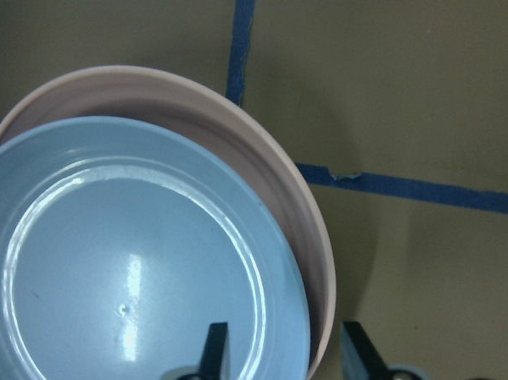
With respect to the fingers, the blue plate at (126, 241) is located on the left.
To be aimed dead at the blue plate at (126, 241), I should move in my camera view up.
